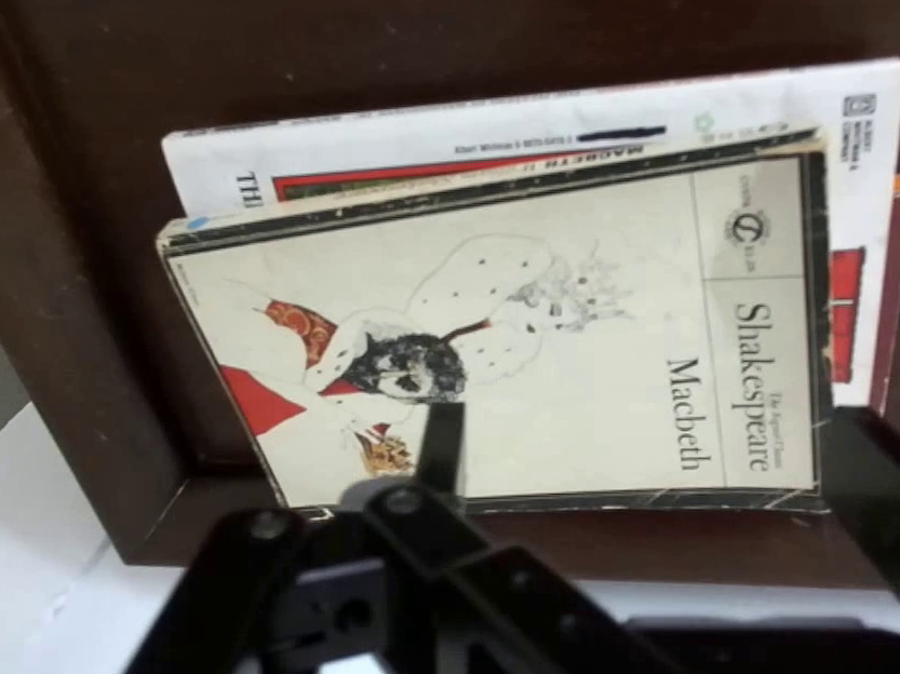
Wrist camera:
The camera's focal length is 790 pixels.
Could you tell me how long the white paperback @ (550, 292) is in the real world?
Around 17.5 centimetres
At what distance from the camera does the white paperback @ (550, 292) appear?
Around 21.6 centimetres
